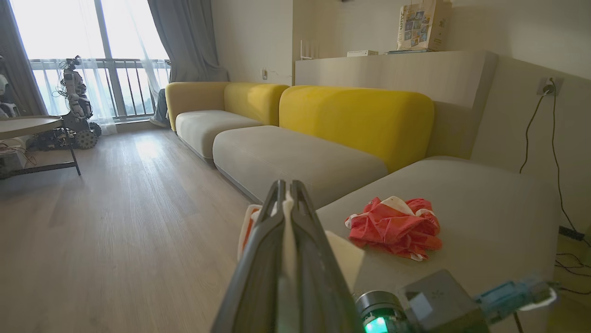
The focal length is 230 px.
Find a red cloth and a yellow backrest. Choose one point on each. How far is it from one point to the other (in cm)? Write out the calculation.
Red cloth: at (395, 231), depth: about 46.1 cm
Yellow backrest: at (376, 120), depth: about 119.2 cm
Difference across the image: about 42.2 cm
Depth difference = 119.2 - 46.1 = 73.1 cm
Distance = sqrt(difference across the image^2 + depth difference^2) = sqrt(42.2^2 + 73.1^2) = 84.4 cm
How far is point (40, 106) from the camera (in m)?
2.304
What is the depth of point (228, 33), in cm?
295.8
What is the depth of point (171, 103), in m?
2.508
